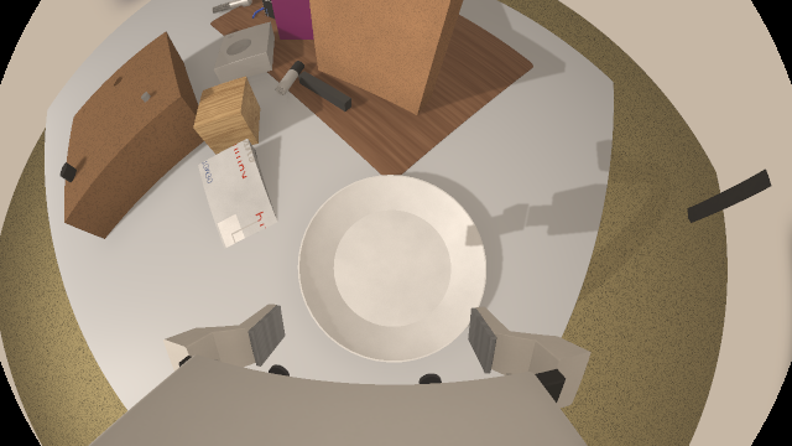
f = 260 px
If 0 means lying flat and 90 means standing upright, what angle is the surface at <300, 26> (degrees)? ~90°
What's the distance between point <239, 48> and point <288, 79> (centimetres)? ~12 centimeters
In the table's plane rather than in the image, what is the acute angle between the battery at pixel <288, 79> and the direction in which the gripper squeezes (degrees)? ~75°
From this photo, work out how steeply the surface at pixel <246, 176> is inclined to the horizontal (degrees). ~14°
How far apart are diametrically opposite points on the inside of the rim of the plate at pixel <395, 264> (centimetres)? ~15 centimeters
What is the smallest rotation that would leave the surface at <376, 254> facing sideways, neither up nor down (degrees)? ~90°
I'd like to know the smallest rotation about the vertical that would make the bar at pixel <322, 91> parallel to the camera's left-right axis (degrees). ~38°
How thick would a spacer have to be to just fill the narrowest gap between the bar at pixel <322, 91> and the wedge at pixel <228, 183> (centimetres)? ~10 centimeters
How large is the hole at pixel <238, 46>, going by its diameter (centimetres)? ~4 centimeters
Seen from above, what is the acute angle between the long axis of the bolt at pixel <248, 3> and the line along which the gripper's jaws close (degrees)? ~7°
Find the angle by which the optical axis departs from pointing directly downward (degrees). ~18°
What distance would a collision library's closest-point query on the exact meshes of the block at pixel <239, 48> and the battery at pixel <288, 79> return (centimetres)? ~3 centimeters
